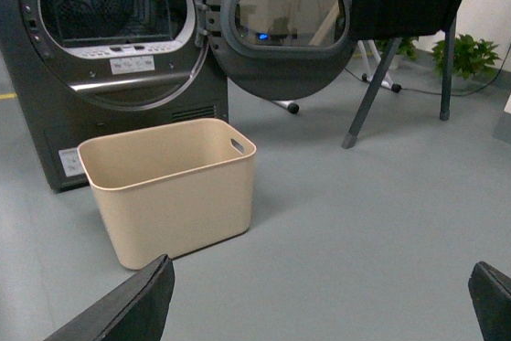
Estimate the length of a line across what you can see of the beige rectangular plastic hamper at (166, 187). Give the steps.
True size ≈ 34.9 cm
Opposite edges: (98, 208), (253, 161)
Size in pixels = sqrt((253 - 98)^2 + (208 - 161)^2) = 162 px
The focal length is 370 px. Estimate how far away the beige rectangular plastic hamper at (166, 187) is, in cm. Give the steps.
Distance = focal length * true size / size in pixels = 370 * 34.9 / 162 = 79.7 cm
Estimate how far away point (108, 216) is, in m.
0.76
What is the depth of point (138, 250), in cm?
81.4
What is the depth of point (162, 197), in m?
0.78
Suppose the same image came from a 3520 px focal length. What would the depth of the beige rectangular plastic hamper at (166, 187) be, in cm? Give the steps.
Distance = focal length * true size / size in pixels = 3520 * 34.9 / 162 = 758.3 cm
